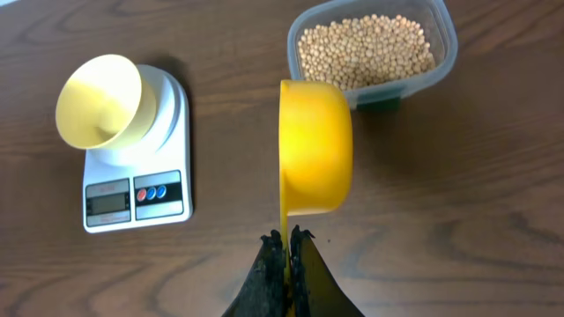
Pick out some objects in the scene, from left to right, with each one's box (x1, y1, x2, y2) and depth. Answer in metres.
pale yellow cup: [56, 55, 157, 150], 0.368 m
white digital kitchen scale: [83, 65, 192, 233], 0.358 m

